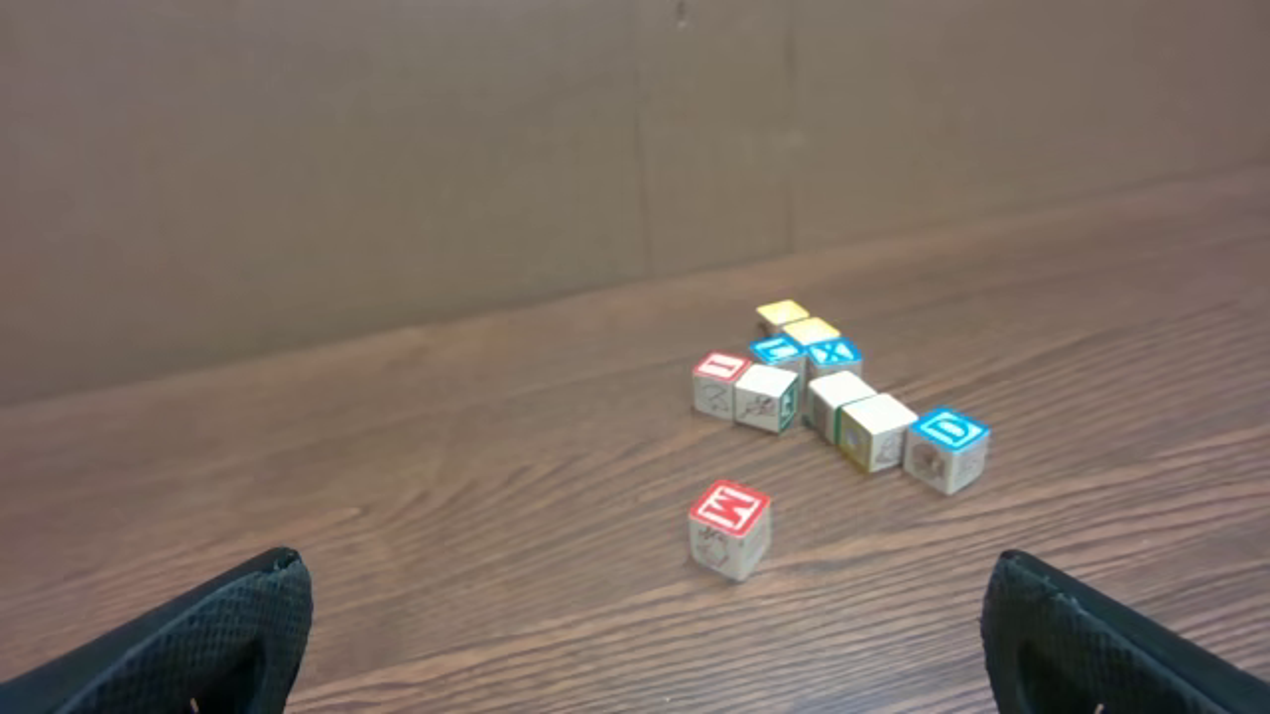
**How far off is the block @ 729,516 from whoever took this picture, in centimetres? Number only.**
30.3

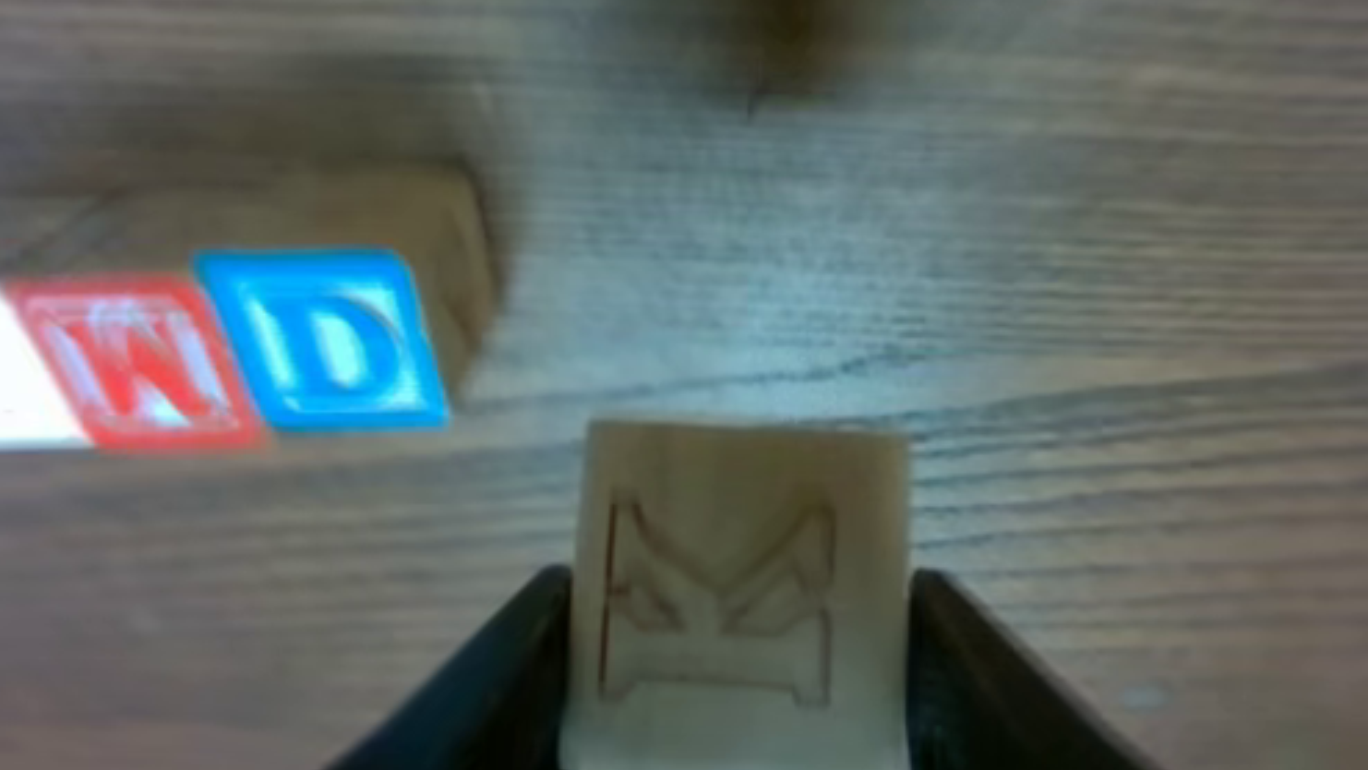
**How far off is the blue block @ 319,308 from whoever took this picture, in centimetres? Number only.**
12.4

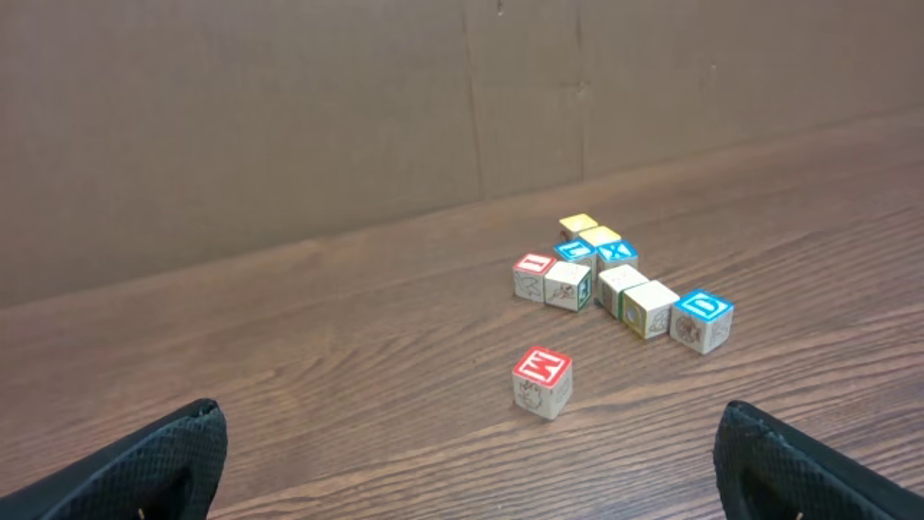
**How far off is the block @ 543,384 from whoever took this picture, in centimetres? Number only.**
29.3

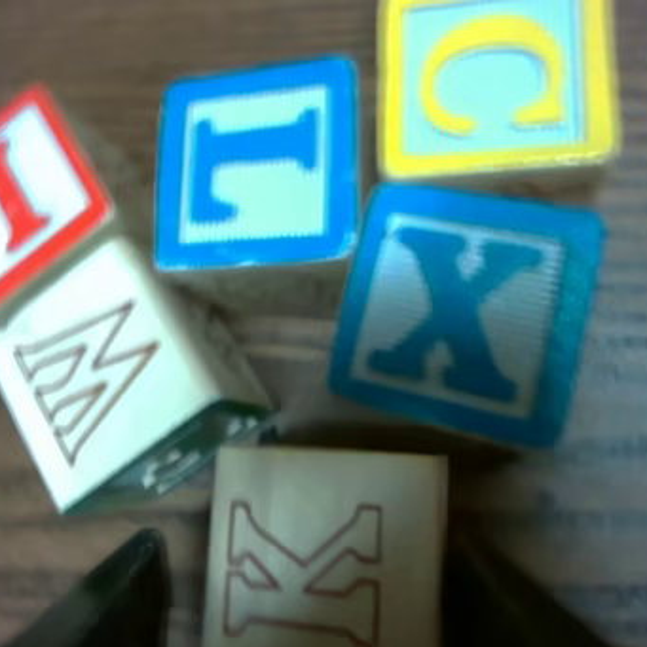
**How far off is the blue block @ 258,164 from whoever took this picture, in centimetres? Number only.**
8.7

